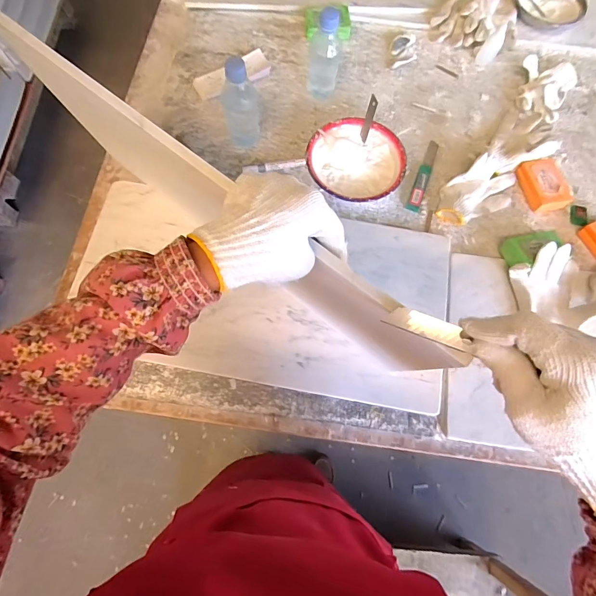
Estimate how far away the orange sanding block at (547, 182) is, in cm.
69.3
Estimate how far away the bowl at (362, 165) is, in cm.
68.3
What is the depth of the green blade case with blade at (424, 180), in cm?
70.2
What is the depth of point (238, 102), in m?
0.61
